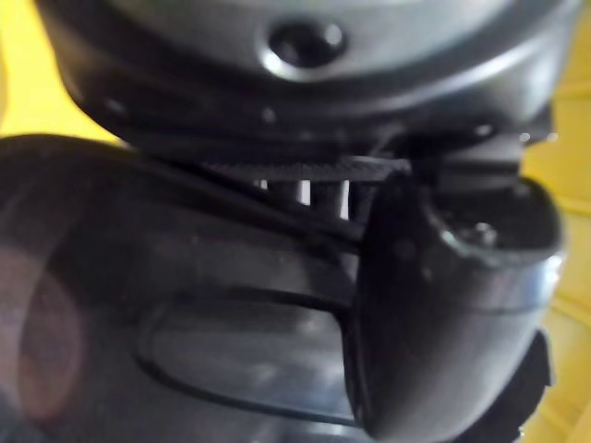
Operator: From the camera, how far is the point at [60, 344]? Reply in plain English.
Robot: Estimated at 7.2 centimeters.
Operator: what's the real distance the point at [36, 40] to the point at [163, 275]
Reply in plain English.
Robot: Straight line: 14.8 centimeters.
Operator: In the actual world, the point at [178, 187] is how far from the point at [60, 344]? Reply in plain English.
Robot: It comes to 5.2 centimeters.
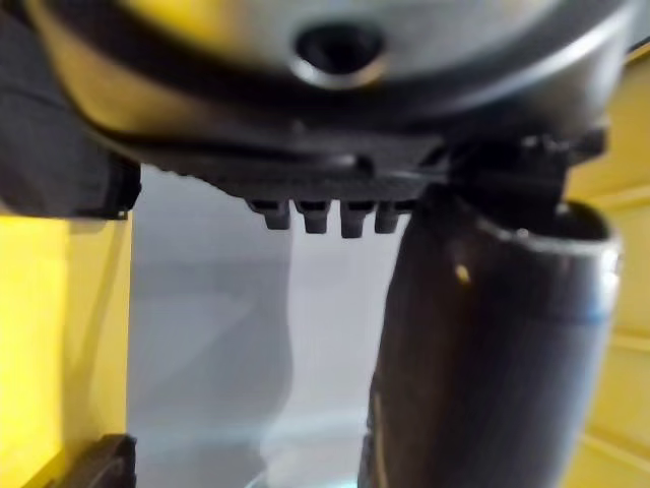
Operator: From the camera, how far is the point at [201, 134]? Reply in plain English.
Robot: Estimated at 5.4 centimeters.
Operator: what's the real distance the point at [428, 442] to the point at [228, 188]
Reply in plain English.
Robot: Straight line: 6.8 centimeters.
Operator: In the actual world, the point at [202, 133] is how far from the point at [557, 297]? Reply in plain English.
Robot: It comes to 6.4 centimeters.
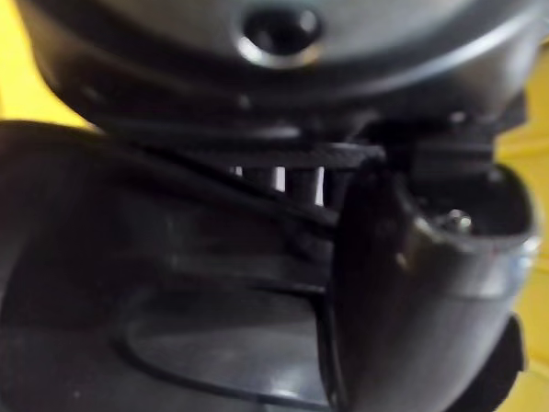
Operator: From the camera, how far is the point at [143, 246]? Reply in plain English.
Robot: Estimated at 8.0 centimeters.
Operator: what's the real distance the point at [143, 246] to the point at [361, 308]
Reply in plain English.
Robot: Straight line: 6.2 centimeters.
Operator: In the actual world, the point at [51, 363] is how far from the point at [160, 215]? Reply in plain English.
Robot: It comes to 5.3 centimeters.
